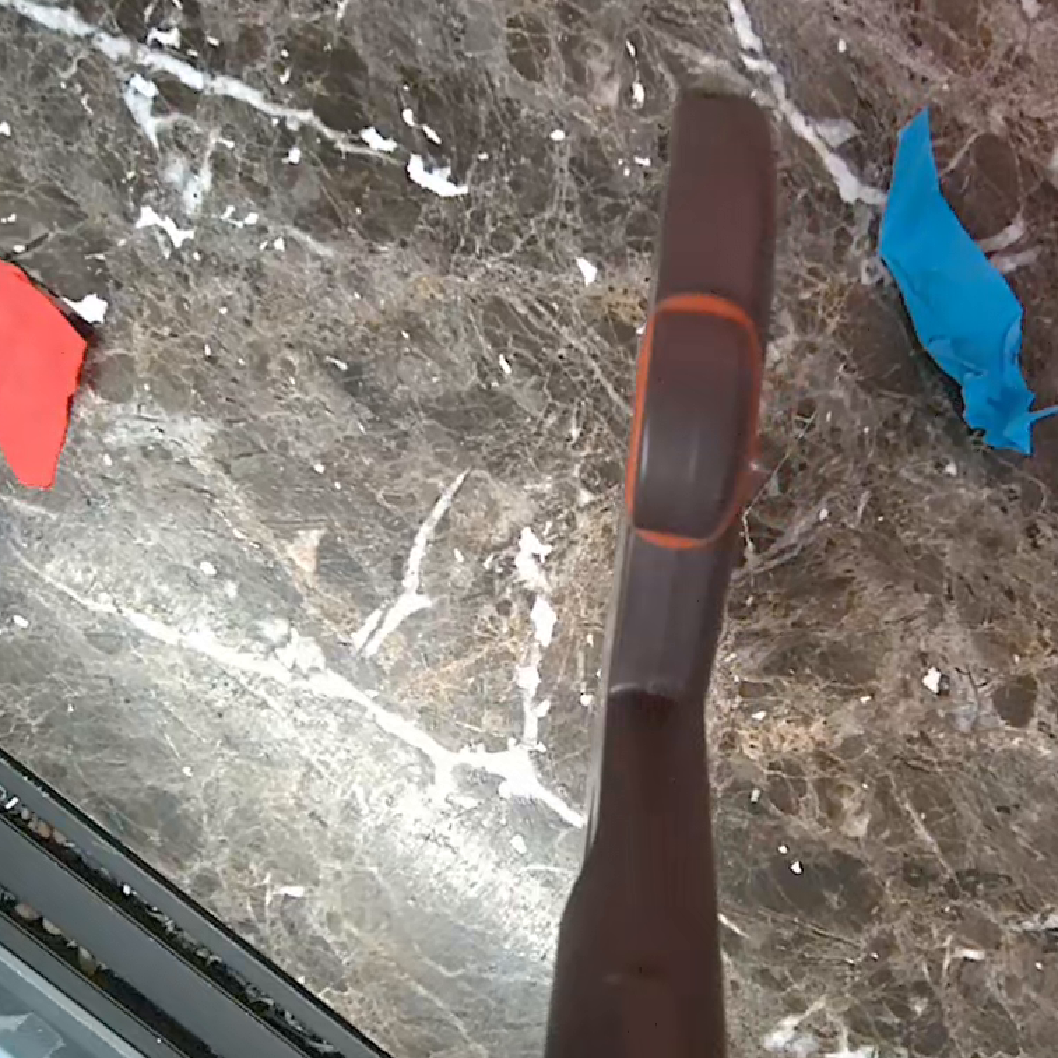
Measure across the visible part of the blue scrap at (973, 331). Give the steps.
Actual size ~ 9.6 cm
Edges: (893, 165), (1031, 450)
Size in pixels = sqrt((1031 - 893)**2 + (450 - 165)**2) = 317 px
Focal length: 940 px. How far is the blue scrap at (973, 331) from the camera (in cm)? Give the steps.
Distance from the camera = focal length * actual size / size in pixels = 940 * 9.6 / 317 = 28.5 cm
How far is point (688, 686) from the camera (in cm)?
14.1
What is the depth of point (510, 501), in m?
0.328
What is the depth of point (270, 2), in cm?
31.0
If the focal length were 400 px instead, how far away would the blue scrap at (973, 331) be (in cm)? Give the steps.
Distance from the camera = focal length * actual size / size in pixels = 400 * 9.6 / 317 = 12.1 cm
